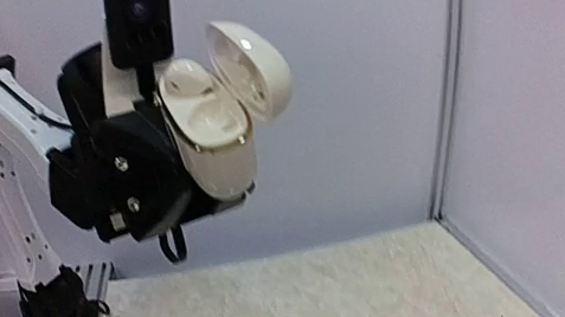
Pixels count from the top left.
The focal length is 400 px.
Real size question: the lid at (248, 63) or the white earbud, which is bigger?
the lid

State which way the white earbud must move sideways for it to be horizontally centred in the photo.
right

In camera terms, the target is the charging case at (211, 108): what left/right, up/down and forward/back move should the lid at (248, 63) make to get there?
0.5 inches left / 0.6 inches down / 0.1 inches forward

